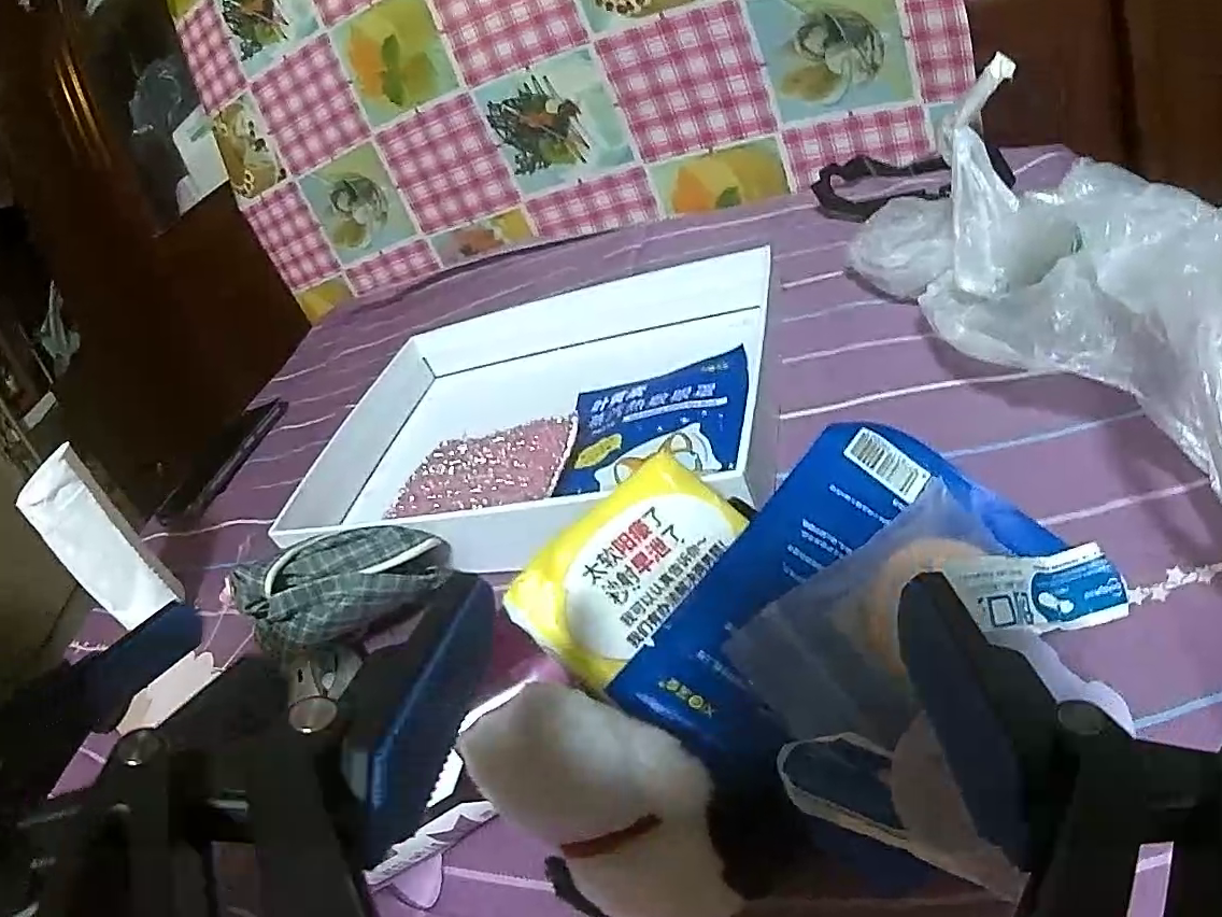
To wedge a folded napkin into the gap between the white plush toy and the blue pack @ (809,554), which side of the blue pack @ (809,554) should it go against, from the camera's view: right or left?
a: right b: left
b: left
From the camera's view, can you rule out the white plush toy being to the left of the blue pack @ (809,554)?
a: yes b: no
b: no
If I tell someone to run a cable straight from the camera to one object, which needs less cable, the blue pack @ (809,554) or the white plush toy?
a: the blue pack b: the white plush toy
b: the white plush toy
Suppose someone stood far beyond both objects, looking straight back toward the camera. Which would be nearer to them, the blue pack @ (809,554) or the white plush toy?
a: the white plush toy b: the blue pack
b: the blue pack
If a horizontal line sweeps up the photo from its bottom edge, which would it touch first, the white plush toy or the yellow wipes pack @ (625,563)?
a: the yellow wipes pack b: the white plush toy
b: the white plush toy
